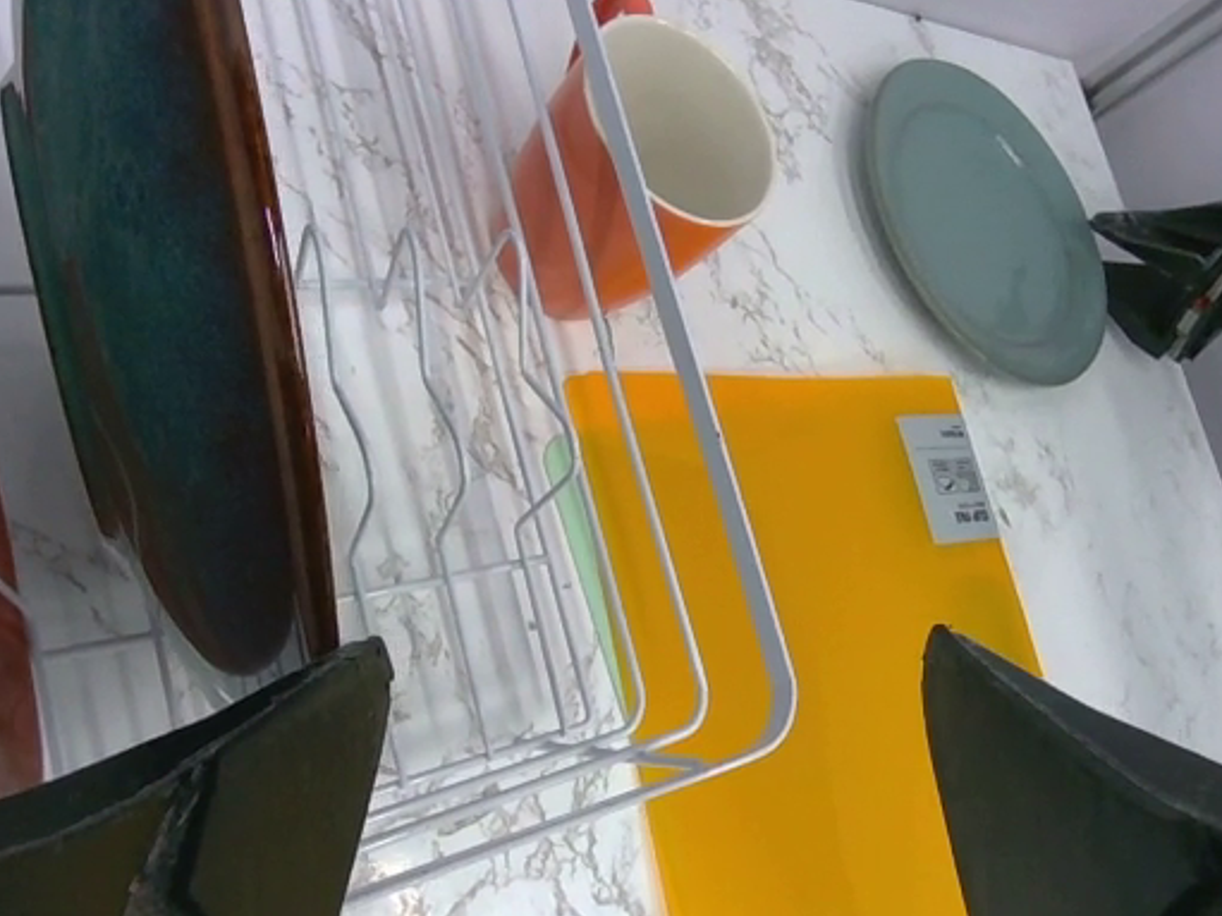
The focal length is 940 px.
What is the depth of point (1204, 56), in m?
0.727
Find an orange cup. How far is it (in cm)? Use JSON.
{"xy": [701, 132], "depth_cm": 36.0}
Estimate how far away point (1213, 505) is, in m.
0.682
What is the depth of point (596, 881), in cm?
34.8
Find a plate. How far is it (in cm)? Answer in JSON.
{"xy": [984, 216], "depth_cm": 59.3}
